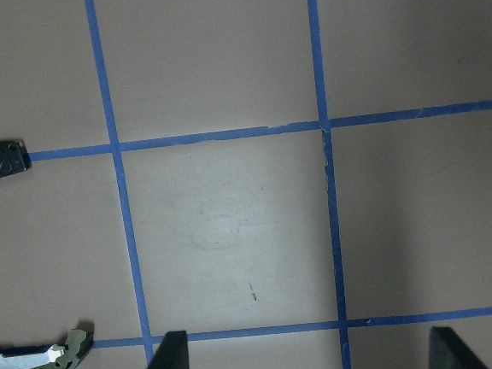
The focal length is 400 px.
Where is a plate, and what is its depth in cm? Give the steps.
Pixel: (13, 157)
Edge pixels: (15, 138), (15, 173)
Size in pixels = 173 − 138 = 35 px
Actual size ≈ 4.0 cm
Distance = focal length × actual size / size in pixels = 400 × 4.0 / 35 = 45.7 cm
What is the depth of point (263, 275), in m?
0.471
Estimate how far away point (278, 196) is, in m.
0.455
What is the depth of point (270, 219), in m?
0.460
